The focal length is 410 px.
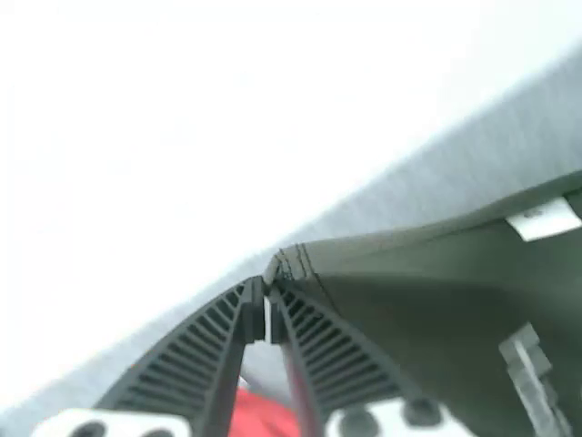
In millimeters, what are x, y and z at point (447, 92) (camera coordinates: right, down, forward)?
(150, -120, 389)

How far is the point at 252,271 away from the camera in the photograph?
463 mm

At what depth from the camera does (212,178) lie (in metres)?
0.389

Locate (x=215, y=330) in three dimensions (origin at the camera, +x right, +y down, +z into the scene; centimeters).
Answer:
(-1.9, 2.8, 10.5)

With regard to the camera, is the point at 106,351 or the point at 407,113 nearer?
the point at 407,113

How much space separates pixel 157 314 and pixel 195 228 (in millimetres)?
138

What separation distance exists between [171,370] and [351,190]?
1.218ft

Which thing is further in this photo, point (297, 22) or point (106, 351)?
point (106, 351)

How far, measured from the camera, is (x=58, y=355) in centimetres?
49.8

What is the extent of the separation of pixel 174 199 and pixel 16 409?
38.5 centimetres

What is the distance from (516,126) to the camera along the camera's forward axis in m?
0.396

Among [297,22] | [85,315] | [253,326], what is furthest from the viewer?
[85,315]

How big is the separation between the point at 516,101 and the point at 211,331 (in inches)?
16.34

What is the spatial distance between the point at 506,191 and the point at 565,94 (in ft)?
0.375

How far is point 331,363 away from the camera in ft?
0.305

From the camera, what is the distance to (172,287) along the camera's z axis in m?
0.475

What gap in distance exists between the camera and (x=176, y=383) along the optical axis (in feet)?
0.285

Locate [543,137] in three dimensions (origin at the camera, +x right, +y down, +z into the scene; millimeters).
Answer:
(232, -75, 377)

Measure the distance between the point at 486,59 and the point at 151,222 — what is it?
13.81 inches

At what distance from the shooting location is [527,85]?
0.405 m

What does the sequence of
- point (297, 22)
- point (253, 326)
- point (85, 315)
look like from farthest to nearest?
point (85, 315) > point (297, 22) > point (253, 326)

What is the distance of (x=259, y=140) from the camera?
1.222 ft

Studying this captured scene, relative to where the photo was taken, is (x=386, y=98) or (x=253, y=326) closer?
(x=253, y=326)
